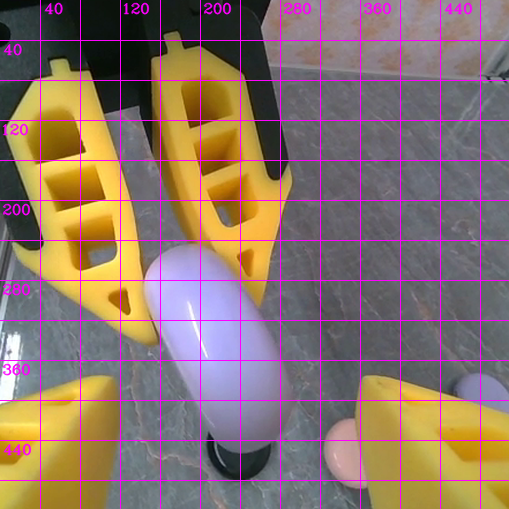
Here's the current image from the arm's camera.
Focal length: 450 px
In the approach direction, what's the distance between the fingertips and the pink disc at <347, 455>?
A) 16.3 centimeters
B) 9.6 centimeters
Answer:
A
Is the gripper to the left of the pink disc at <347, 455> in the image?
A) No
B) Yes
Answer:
B
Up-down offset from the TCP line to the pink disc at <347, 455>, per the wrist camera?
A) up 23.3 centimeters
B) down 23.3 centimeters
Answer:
B
